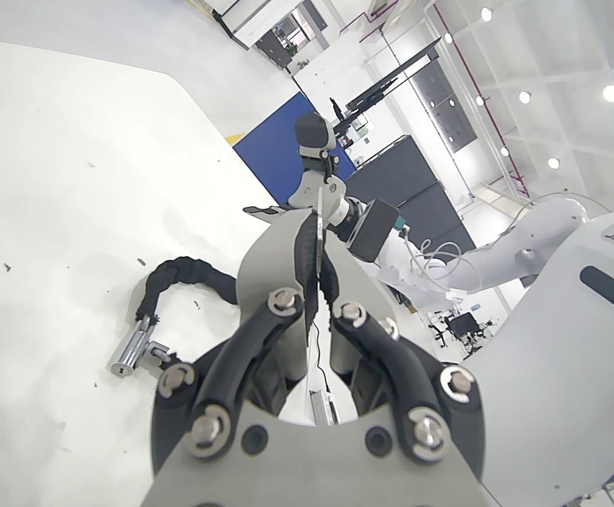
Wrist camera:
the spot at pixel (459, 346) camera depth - 581.7 cm
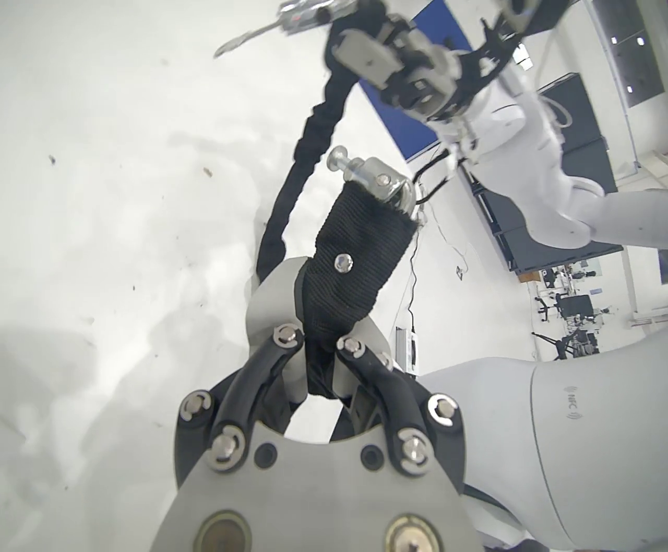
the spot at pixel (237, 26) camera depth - 35.1 cm
